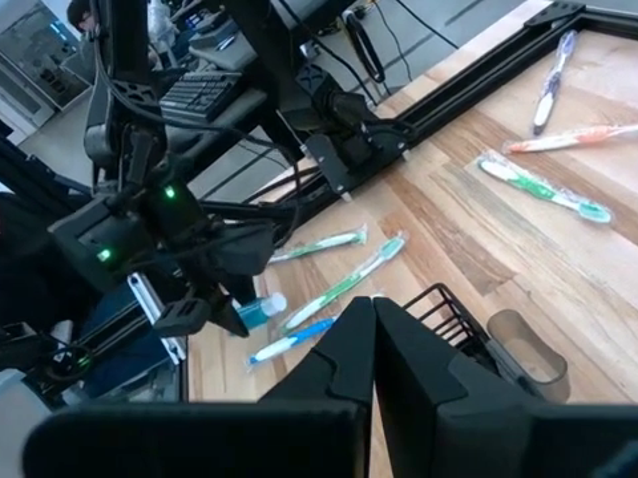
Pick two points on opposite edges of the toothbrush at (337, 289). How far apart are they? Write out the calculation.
Actual size ≈ 18.4 cm
Edges: (284, 330), (404, 238)
Apparent size = √((404 − 284)² + (330 − 238)²) = 151 px
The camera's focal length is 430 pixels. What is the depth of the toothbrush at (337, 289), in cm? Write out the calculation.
Distance = focal length × actual size ÷ apparent size = 430 × 18.4 ÷ 151 = 52.4 cm
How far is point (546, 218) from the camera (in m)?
0.442
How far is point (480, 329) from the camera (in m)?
0.296
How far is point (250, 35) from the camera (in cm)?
50.6
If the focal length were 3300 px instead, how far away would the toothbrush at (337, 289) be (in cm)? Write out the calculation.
Distance = focal length × actual size ÷ apparent size = 3300 × 18.4 ÷ 151 = 402.1 cm
